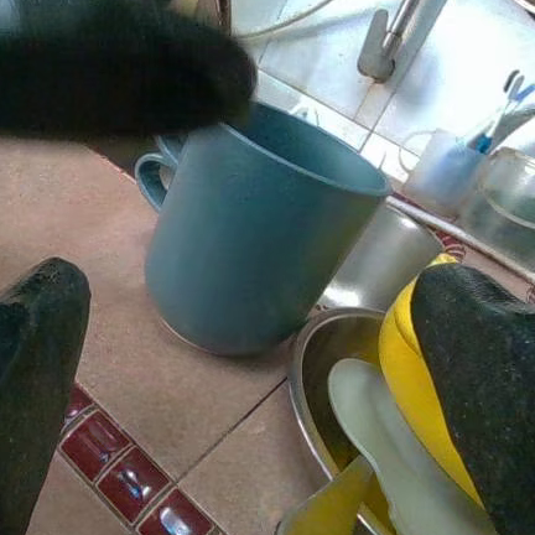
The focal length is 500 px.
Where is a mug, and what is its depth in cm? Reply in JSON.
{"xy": [269, 201], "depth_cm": 18.1}
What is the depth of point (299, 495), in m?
0.18
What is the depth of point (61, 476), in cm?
17.4
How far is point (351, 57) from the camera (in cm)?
64.9
